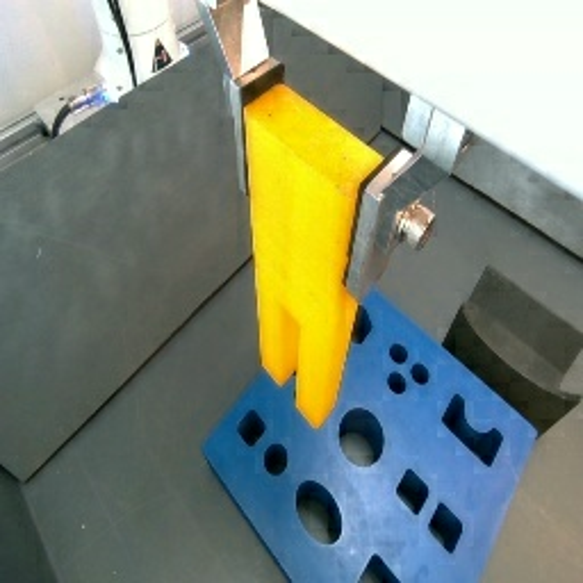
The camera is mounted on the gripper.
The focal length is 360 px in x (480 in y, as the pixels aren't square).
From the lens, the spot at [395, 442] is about 13.0 in away.
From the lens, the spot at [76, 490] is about 14.3 in away.
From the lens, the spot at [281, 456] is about 13.6 in away.
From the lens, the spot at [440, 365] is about 14.3 in away.
